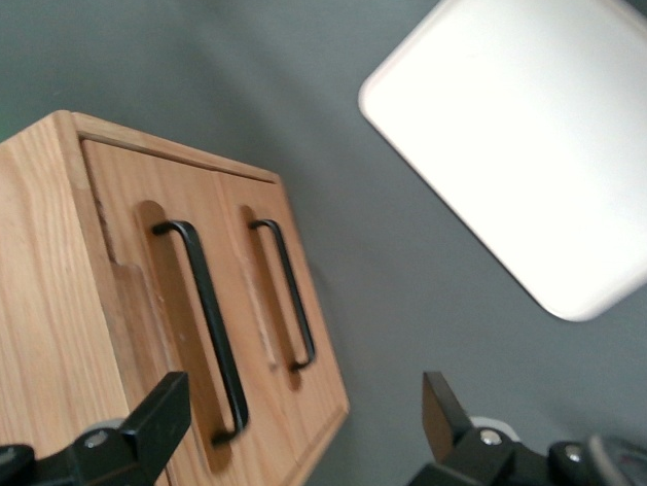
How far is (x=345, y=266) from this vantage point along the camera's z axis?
54.7 cm

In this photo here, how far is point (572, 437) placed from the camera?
1.492 feet

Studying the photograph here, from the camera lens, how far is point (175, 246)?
31.4 centimetres

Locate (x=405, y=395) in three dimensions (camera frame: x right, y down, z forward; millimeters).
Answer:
(110, 203, 525)

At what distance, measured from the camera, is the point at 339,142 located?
0.537m

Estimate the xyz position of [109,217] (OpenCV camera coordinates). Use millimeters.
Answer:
(-144, -17, 266)

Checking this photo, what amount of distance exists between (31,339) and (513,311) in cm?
47.3

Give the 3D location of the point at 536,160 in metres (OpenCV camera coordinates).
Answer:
(0.245, -0.095, 0.450)

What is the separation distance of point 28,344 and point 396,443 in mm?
448

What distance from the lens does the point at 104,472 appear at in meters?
0.085

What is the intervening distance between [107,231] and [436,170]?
0.373 metres

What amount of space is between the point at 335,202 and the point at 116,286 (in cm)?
33.7

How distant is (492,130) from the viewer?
46.5 cm

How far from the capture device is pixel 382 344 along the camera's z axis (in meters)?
0.534

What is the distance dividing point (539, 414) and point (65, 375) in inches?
19.25

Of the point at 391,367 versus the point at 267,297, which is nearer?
the point at 267,297

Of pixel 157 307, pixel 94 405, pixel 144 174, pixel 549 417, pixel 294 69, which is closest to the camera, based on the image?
pixel 94 405

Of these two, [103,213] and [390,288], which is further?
[390,288]

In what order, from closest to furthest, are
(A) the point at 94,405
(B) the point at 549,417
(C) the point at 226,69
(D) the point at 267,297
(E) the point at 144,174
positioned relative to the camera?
(A) the point at 94,405
(E) the point at 144,174
(D) the point at 267,297
(B) the point at 549,417
(C) the point at 226,69

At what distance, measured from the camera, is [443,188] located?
48.8cm

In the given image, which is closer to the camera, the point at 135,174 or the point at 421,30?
the point at 135,174

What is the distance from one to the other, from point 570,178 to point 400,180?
192 mm

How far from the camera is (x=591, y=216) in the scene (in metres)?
0.434
